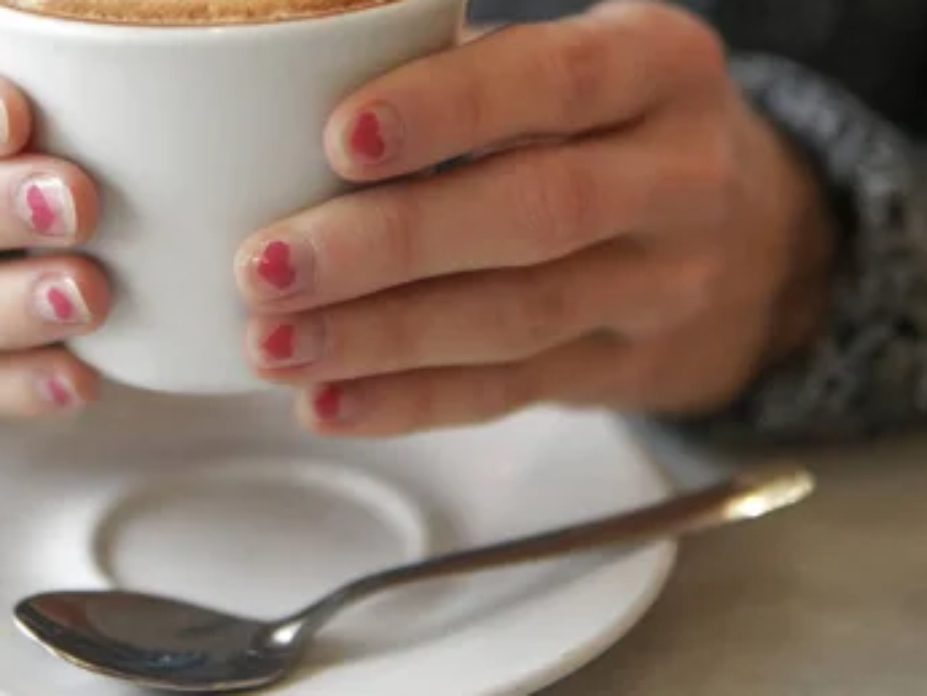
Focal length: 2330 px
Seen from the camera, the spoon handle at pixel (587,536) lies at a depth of 43.6 cm.
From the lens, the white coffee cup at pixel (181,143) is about 39.8 cm away.
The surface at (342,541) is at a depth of 46.0 cm.
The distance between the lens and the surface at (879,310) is 48.8 cm.
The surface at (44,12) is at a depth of 40.1 cm.
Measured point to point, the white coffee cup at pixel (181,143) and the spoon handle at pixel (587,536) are 11.2 cm apart.
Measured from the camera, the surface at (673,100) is 45.6 cm away.
